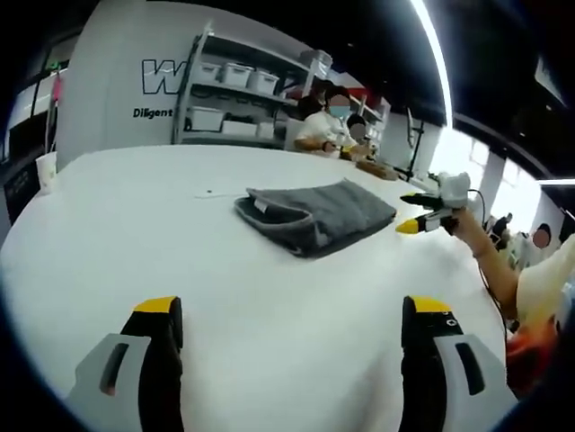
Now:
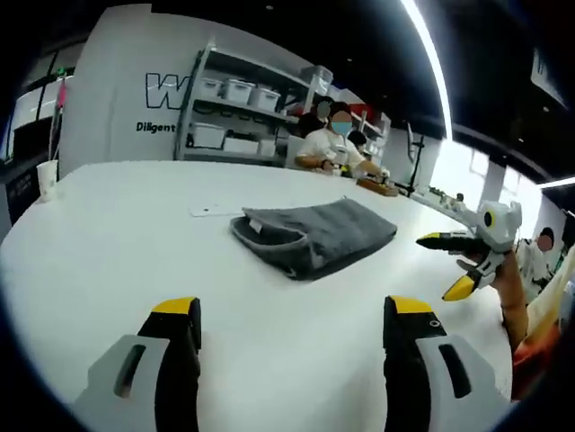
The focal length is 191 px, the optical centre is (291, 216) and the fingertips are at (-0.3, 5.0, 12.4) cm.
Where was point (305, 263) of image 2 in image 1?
[310, 241]
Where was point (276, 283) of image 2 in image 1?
[281, 260]
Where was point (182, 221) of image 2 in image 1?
[186, 203]
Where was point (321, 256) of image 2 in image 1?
[324, 234]
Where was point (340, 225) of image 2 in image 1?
[341, 205]
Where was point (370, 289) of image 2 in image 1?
[374, 269]
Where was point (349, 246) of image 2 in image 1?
[351, 225]
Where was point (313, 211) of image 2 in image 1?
[315, 191]
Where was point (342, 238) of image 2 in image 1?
[344, 218]
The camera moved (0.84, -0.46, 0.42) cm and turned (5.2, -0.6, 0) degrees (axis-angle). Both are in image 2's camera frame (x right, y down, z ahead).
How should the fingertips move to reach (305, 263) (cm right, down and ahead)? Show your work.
Match in image 1: (310, 241)
Lens distortion: small
Corrected for the turn = (310, 241) rotated by (-5.2, 0.6, 0) degrees = (312, 259)
Parallax in x = 312 - 305 = 7 px, too small to triangulate
Depth by eye: about 21.1 cm
Right of the camera = (x - centre x) * depth / focal length = (305 - 291) * 21.1 / 191 = 1.5 cm
Down from the camera = (y - centre y) * depth / focal length = (263 - 216) * 21.1 / 191 = 5.2 cm
Offset = (right, down, depth) - fingertips = (1.5, 5.2, 21.1) - (-0.3, 5.0, 12.4) = (1.8, 0.2, 8.7) cm
Between the fingers? no
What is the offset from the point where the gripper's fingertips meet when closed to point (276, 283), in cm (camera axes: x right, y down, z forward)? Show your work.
Match in image 1: (281, 260)
Lens distortion: small
Corrected for the turn = (281, 260) rotated by (-5.2, 0.6, 0) degrees = (283, 279)
Parallax in x = 283 - 276 = 7 px, too small to triangulate
Depth by eye: about 20.1 cm
Right of the camera: about -1.7 cm
Down from the camera: about 7.4 cm
Offset = (right, down, depth) - fingertips = (-1.7, 7.4, 20.1) - (-0.3, 5.0, 12.4) = (-1.4, 2.4, 7.7) cm
Between the fingers? no
